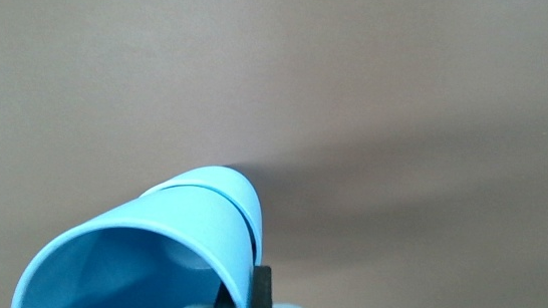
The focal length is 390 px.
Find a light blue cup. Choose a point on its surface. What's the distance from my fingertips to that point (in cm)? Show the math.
Where the fingertips would meet: pixel (250, 290), depth ≈ 16.4 cm
Light blue cup: pixel (155, 257), depth ≈ 22.6 cm
Forward = object depth - fingertip depth = 22.6 - 16.4 = 6.2 cm
Right of the fingertips ≈ -6.0 cm
Down from the fingertips ≈ 0.3 cm
Distance = √(forward² + right² + down²) = √(6.2² + (-6.0)² + 0.3²) = 8.6 cm
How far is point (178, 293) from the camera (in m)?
0.218
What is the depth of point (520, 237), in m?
0.309
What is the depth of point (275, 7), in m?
0.289
